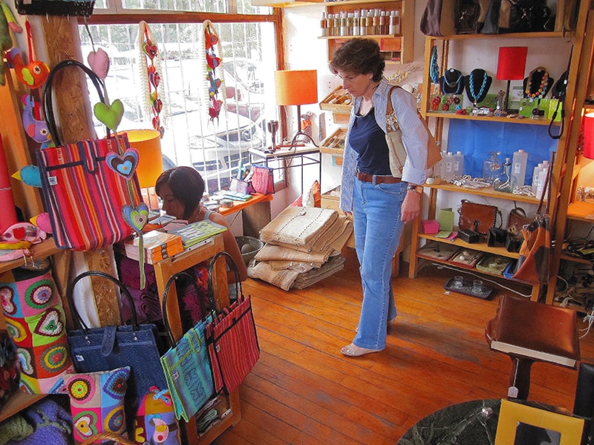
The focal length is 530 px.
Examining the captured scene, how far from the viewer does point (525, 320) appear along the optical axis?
1.96 meters

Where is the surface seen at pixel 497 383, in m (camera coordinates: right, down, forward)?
(0.99, 0.80, 2.61)

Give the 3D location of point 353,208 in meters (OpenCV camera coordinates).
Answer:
(0.29, -0.07, 2.72)

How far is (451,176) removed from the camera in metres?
3.59

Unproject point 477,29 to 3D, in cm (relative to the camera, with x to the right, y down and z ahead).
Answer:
(105, -112, 304)

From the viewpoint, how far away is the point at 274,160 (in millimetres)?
4328

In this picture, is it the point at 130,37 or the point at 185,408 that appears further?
the point at 130,37

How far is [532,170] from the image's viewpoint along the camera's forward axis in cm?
337

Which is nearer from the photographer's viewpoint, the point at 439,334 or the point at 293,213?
the point at 439,334

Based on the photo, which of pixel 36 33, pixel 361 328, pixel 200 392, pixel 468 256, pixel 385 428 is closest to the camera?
pixel 36 33

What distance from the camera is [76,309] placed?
194cm

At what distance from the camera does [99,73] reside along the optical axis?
1.72 m

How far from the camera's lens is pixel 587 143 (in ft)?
8.96

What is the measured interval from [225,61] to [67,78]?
2.35m

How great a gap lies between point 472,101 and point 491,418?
7.97 ft

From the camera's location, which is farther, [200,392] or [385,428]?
[385,428]

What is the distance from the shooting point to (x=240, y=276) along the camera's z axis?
253cm

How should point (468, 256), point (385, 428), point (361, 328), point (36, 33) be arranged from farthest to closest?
point (468, 256), point (361, 328), point (385, 428), point (36, 33)

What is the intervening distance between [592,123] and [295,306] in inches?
77.6

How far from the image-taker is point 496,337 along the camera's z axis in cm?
187

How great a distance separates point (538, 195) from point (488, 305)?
0.75m

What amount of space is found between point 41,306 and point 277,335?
1521 millimetres

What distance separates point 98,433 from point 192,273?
0.66 m
